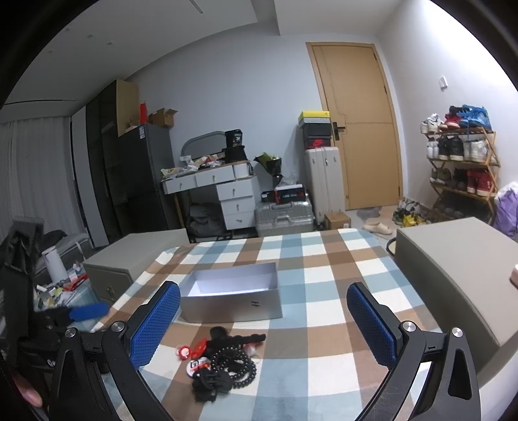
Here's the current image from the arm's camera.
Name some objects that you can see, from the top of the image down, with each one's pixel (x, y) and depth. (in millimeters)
brown cardboard box: [163, 117], 1944 mm
black refrigerator: [145, 150], 1764 mm
silver suitcase: [323, 166], 1632 mm
silver suitcase: [271, 219], 1633 mm
brown cardboard box: [334, 221], 1508 mm
silver cardboard box: [251, 292], 308 mm
black beaded bracelet: [223, 358], 226 mm

